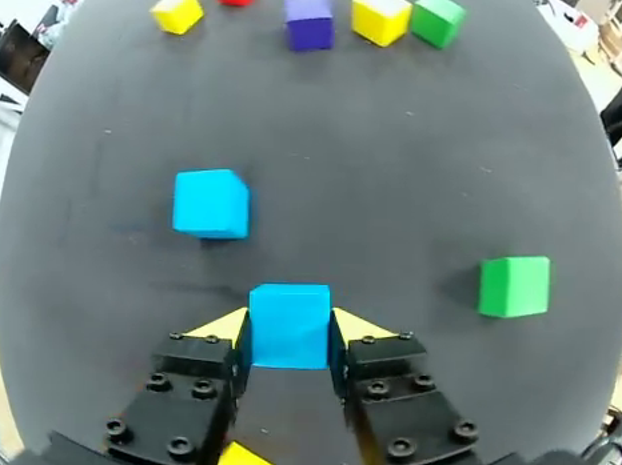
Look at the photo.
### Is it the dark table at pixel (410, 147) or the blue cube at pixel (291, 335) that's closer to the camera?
blue cube

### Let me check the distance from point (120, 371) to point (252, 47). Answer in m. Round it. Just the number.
0.26

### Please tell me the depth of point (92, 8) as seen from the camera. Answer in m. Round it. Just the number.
0.22

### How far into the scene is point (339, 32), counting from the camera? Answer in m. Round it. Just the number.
0.17

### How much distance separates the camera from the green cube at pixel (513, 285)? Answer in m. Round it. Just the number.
0.11

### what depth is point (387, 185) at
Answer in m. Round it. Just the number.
0.15

